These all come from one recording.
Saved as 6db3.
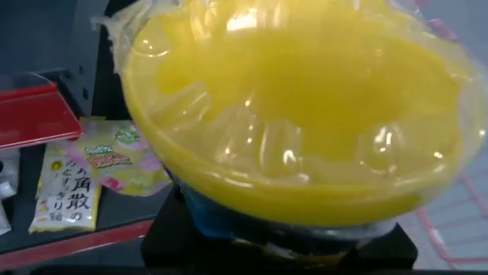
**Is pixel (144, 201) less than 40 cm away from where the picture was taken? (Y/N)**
N.

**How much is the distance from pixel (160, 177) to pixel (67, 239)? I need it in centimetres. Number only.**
23.0

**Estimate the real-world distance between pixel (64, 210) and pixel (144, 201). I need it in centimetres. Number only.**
15.5

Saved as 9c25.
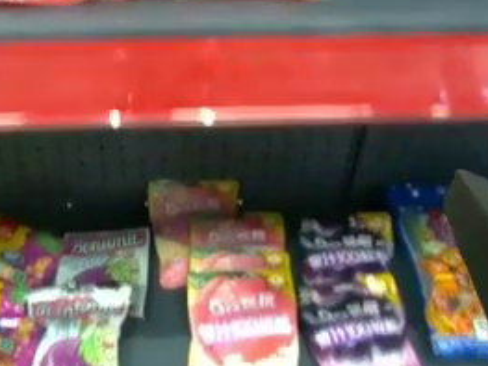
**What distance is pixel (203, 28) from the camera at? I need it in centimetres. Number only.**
29.9

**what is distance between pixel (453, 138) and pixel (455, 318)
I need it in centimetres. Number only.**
22.4

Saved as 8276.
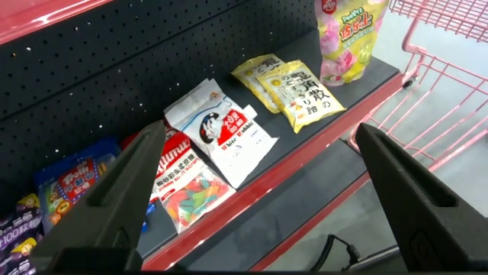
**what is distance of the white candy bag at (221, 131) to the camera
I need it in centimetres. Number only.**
52.0

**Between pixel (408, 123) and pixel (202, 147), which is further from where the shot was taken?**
pixel (408, 123)

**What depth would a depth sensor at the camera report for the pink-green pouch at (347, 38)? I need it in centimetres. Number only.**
54.3

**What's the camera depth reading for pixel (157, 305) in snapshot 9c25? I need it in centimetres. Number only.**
66.9

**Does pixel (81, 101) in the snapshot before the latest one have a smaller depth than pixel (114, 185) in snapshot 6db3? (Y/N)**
Y.

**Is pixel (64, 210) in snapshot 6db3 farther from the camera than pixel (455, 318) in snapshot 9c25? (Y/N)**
N.

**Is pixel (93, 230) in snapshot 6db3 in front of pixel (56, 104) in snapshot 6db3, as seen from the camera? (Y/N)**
N.

